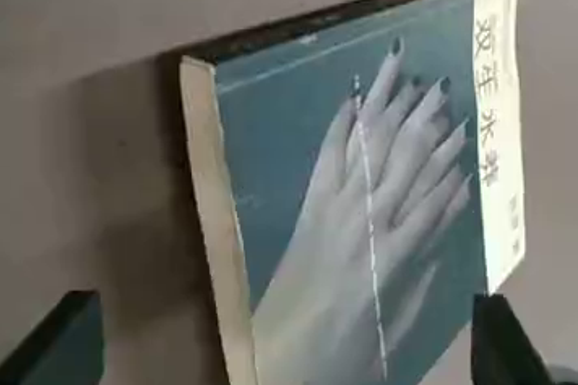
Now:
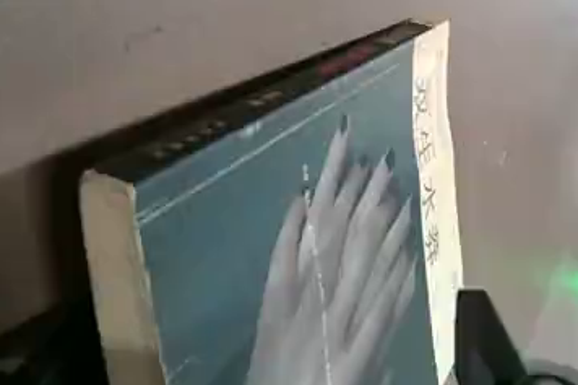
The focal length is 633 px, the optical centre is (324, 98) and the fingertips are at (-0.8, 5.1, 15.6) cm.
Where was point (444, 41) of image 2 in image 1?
out of view
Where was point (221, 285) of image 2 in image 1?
[279, 152]
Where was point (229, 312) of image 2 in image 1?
[285, 174]
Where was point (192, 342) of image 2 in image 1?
[254, 185]
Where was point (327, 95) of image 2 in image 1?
[380, 20]
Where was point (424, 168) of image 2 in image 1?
[484, 99]
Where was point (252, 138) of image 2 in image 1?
[309, 46]
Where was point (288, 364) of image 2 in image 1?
[333, 228]
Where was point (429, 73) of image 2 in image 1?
[494, 15]
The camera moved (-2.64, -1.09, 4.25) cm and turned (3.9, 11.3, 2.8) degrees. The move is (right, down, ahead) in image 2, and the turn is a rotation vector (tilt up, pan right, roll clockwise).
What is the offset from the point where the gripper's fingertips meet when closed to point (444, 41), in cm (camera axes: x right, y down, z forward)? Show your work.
Same point in image 1: out of view, so can't triangulate
Depth by eye ≈ 28.8 cm
Right of the camera = (x - centre x) × depth / focal length = (444 - 324) × 28.8 / 633 = 5.5 cm
Down from the camera = (y - centre y) × depth / focal length = (41 - 98) × 28.8 / 633 = -2.6 cm
From the fingertips = (right, down, depth) - fingertips = (5.5, -2.6, 28.8) - (-0.8, 5.1, 15.6) = (6.3, -7.7, 13.2) cm
Would the fingertips close on that exact spot? no
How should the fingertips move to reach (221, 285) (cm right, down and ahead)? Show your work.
Same point in image 1: (279, 152)
Lens distortion: small
With the camera's turn undone = (279, 152) rotated by (-3.9, -11.3, -2.8) degrees = (153, 204)
Shift in y = 204 - 285 = -81 px
Pixels from centre = 204 - 98 = 106 px
Depth = (focal length × move down - pixels from centre × move ahead) / shift = (633 × (-1.09) - 106 × 4.25) / (-81) = (-689.97 - 450.5) / (-81) = -1140.47 / (-81) = 14.1 cm
Right of the camera = (x - centre x) × depth / focal length = (221 - 324) × 14.1 / 633 = -2.3 cm
Down from the camera = (y - centre y) × depth / focal length = (285 - 98) × 14.1 / 633 = 4.2 cm
From the fingertips = (right, down, depth) - fingertips = (-2.3, 4.2, 14.1) - (-0.8, 5.1, 15.6) = (-1.5, -0.9, -1.5) cm
Would the fingertips close on that exact spot? maybe
